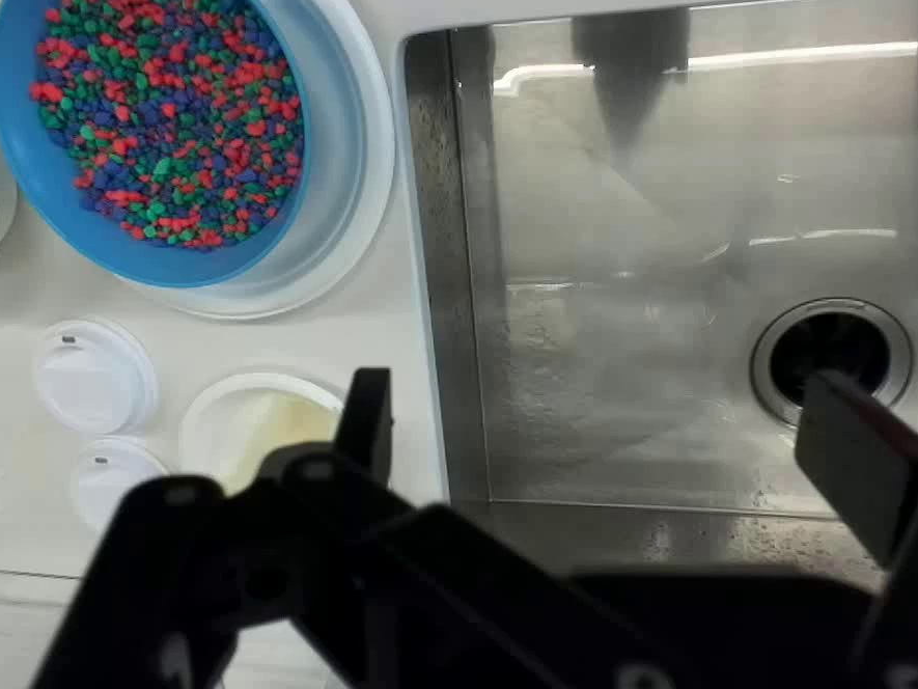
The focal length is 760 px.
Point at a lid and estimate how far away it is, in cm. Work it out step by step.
Location: (95, 381)
Edge pixels: (33, 377), (156, 377)
Span in pixels = 156 - 33 = 123 px
Physical span ≈ 8.7 cm
Depth = focal length * physical span / span in pixels = 760 * 8.7 / 123 = 53.8 cm
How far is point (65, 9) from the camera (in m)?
0.398
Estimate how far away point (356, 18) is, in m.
0.394
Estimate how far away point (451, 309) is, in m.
0.550
